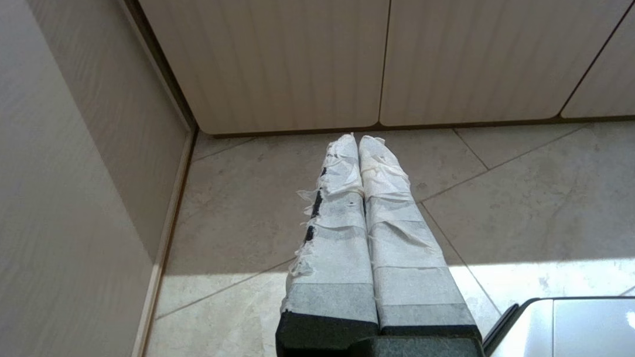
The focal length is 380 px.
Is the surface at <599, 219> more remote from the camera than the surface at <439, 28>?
Yep

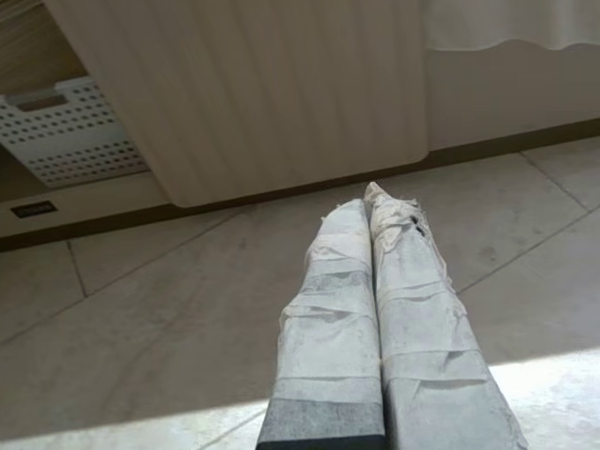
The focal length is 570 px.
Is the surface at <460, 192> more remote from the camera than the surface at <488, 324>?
Yep

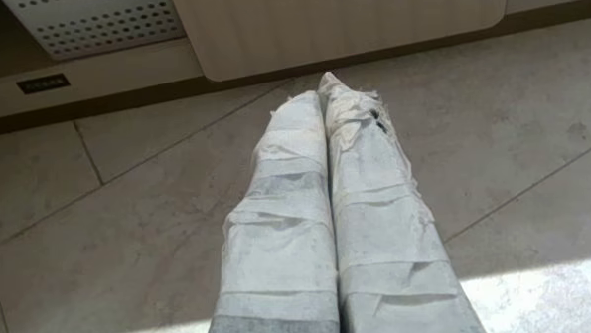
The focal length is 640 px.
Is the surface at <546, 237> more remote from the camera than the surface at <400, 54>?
Nope

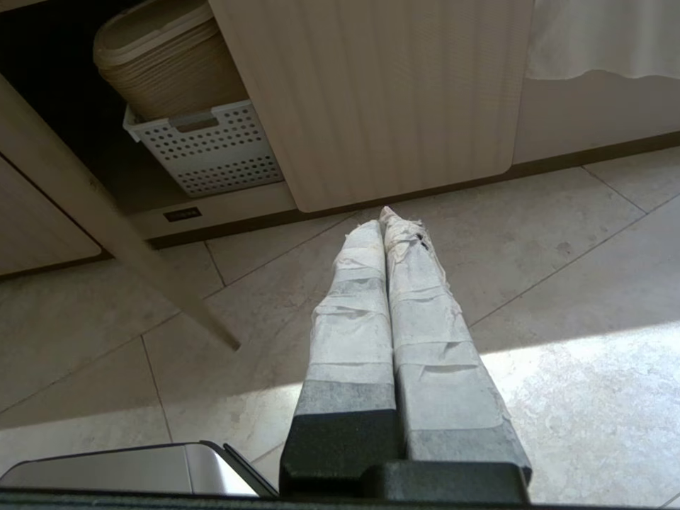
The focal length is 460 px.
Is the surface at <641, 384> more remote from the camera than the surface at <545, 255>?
Nope

